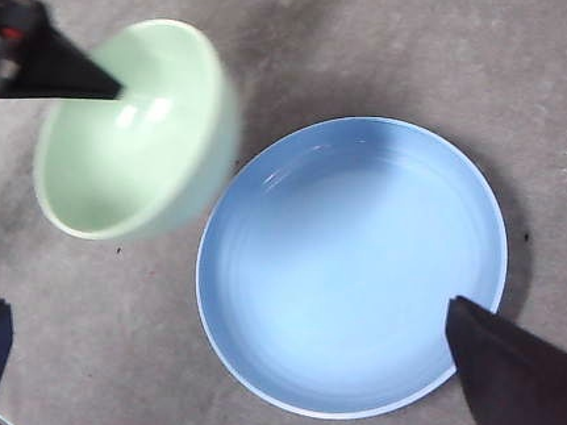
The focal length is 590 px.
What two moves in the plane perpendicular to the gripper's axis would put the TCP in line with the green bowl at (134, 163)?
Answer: left 6.8 centimetres; down 7.4 centimetres
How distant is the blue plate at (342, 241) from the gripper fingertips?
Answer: 28.7 centimetres
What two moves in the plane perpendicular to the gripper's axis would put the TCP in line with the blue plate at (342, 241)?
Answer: right 7.6 centimetres; down 11.5 centimetres
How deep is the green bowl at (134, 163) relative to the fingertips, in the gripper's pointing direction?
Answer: 29.4 centimetres
